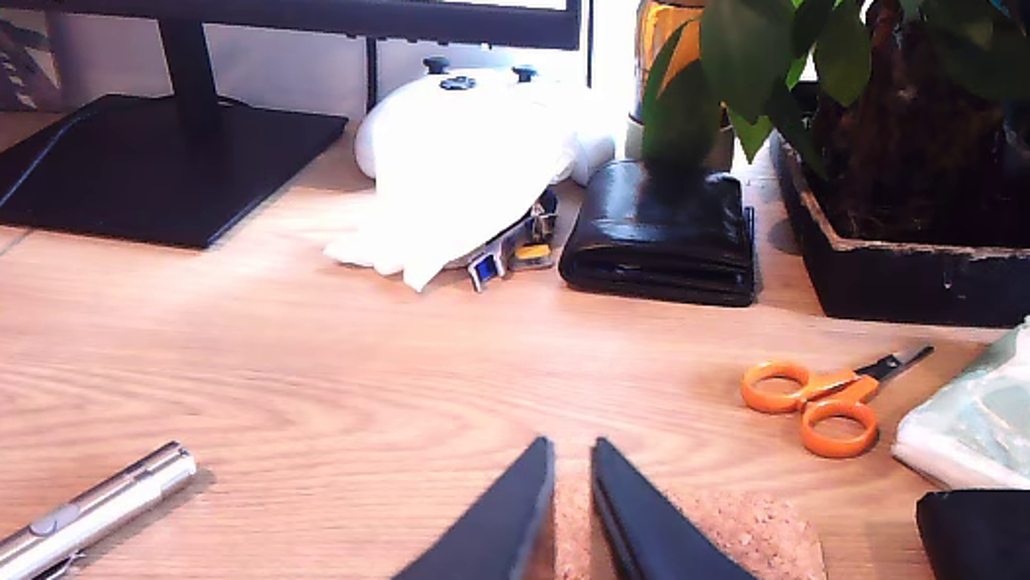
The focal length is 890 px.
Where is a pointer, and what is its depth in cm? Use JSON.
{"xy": [55, 537], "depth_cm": 28.1}
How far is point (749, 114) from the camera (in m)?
0.40
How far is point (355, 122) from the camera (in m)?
0.63
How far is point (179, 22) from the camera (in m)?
0.55
